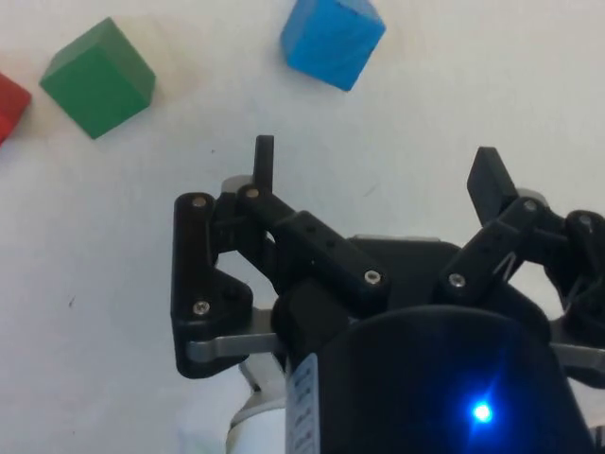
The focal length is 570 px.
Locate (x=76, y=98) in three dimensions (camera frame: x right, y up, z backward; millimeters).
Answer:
(-147, 89, -374)

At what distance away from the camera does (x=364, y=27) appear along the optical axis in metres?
0.36

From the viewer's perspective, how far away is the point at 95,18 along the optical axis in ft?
1.29

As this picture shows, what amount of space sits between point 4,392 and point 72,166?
303mm

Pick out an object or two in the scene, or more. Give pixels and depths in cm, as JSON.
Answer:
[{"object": "blue cube", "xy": [332, 38], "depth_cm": 36.6}, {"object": "green cube", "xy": [97, 78], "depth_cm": 36.7}]

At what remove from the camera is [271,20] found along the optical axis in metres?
0.41

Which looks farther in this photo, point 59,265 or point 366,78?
point 59,265

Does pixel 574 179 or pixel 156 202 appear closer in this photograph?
pixel 156 202

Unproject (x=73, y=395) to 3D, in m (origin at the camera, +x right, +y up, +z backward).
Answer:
(-0.253, -0.174, -0.635)

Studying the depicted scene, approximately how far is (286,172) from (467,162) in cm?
15.8

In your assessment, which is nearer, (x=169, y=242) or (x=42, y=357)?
(x=169, y=242)

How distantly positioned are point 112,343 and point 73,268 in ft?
0.35

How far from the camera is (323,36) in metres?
0.36

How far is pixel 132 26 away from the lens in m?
0.40

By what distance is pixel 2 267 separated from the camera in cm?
51.4

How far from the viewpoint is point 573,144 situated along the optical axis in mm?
503

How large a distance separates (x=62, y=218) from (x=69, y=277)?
0.220 ft

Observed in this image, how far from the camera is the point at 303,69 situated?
1.237ft
